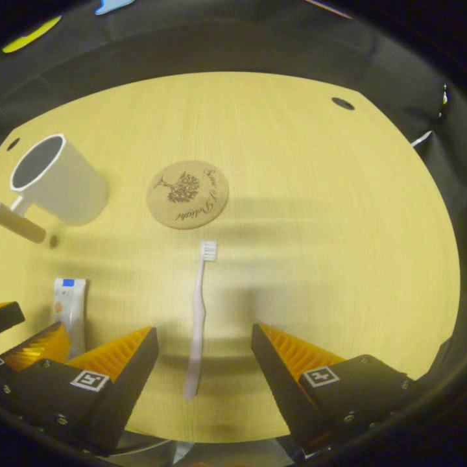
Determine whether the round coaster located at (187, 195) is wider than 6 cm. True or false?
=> True.
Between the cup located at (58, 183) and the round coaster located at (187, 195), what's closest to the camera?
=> cup
